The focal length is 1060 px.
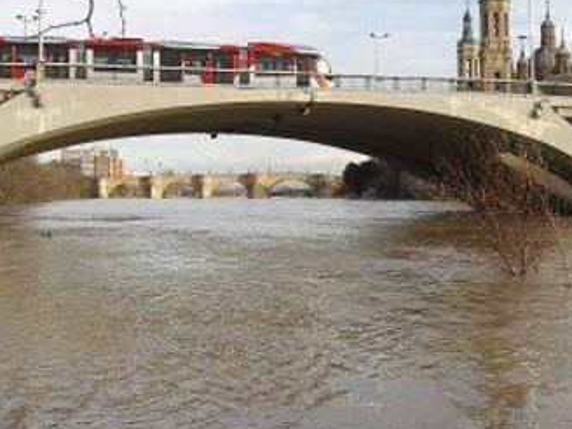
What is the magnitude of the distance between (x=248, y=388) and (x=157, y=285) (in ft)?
32.4

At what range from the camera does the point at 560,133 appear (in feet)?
149

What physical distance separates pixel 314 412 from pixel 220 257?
60.0ft

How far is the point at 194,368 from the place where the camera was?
9.86 metres

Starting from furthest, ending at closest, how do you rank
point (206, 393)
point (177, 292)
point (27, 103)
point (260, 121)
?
point (260, 121) > point (27, 103) > point (177, 292) > point (206, 393)

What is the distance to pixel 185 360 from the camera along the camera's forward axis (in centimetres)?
1035

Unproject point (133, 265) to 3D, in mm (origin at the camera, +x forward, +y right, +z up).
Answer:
(23241, -3277, -1093)

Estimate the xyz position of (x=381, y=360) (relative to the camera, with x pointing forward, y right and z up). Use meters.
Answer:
(10.41, 0.93, -1.41)

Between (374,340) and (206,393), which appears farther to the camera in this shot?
(374,340)

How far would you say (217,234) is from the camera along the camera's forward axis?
38241 millimetres

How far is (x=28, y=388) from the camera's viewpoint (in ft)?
28.7

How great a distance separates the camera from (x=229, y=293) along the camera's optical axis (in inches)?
672

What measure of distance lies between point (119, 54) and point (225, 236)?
10.9 metres

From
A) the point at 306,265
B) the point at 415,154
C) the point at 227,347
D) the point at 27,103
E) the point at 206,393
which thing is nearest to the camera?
the point at 206,393

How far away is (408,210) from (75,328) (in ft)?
191

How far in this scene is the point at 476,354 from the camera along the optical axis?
10.7 meters

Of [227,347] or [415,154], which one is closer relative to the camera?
[227,347]

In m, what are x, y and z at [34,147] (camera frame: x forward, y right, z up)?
(42.80, -10.01, 2.71)

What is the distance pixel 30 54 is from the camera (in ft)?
142

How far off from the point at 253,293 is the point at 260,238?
18709 mm

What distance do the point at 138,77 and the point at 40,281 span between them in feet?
73.4

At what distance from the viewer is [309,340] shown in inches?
462

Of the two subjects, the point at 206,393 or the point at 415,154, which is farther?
the point at 415,154
